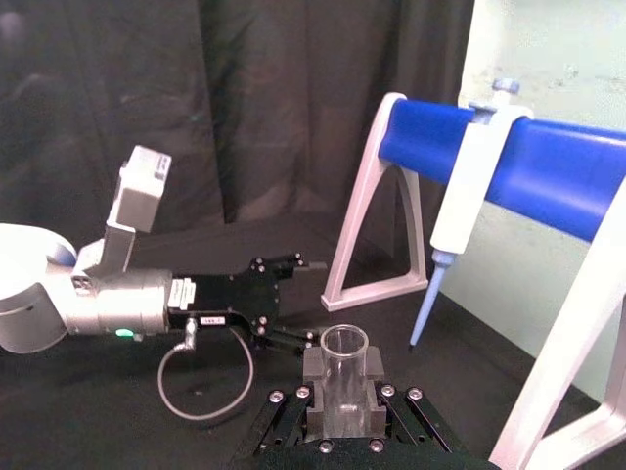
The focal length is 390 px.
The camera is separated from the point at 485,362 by 43.4 centimeters.
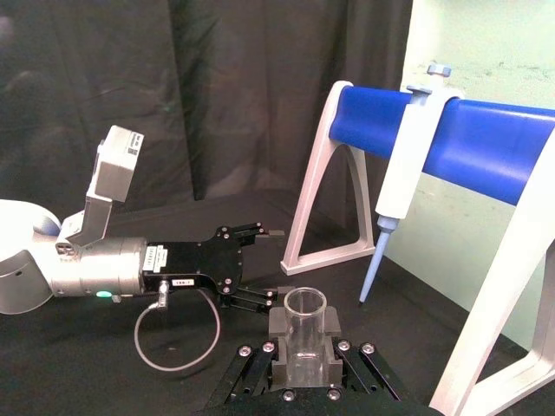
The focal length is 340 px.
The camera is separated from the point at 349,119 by 42.5 centimeters.
